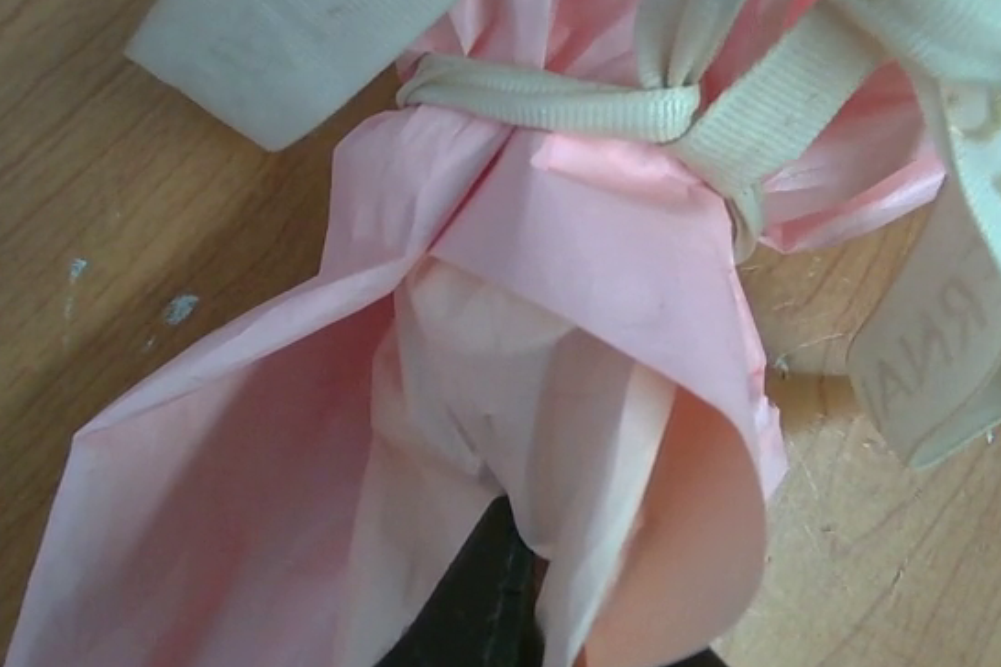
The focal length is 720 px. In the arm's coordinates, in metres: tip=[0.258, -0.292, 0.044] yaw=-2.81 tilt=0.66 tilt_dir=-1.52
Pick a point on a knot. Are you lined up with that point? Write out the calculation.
Knot: pixel (567, 109)
Where the gripper would land if it went straight down: (511, 510)
Error right in the picture ~ -0.004 m
Error up in the picture ~ 0.046 m
Picture right, in the arm's axes = (cos(yaw), sin(yaw)) = (cos(-2.81), sin(-2.81)) = (-0.946, -0.326)
Picture up, in the arm's axes = (-sin(yaw), cos(yaw)) = (0.326, -0.946)
Move = error right * picture right + error up * picture up = -0.004 * (-0.946, -0.326) + 0.046 * (0.326, -0.946) = (0.019, -0.042) m
New position = tip + move = (0.258, -0.292) + (0.019, -0.042) = (0.277, -0.334) m
Length of the move = sqrt(0.019**2 + (-0.042)**2) = 0.046 m
Lined up (within 0.02 m)? 0.046 >= 0.02, so no
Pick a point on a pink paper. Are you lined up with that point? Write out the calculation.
Pink paper: pixel (567, 239)
Where the gripper would land if it went straight down: (511, 510)
Error right in the picture ~ -0.006 m, ignoring height (the point only appears right of the landing spot because of the viewpoint)
Error up in the picture ~ 0.032 m
Picture right, in the arm's axes = (cos(yaw), sin(yaw)) = (cos(-2.81), sin(-2.81)) = (-0.946, -0.326)
Picture up, in the arm's axes = (-sin(yaw), cos(yaw)) = (0.326, -0.946)
Move = error right * picture right + error up * picture up = -0.006 * (-0.946, -0.326) + 0.032 * (0.326, -0.946) = (0.016, -0.028) m
New position = tip + move = (0.258, -0.292) + (0.016, -0.028) = (0.274, -0.320) m
Length of the move = sqrt(0.016**2 + (-0.028)**2) = 0.032 m
Lined up (within 0.02 m)? 0.032 >= 0.02, so no
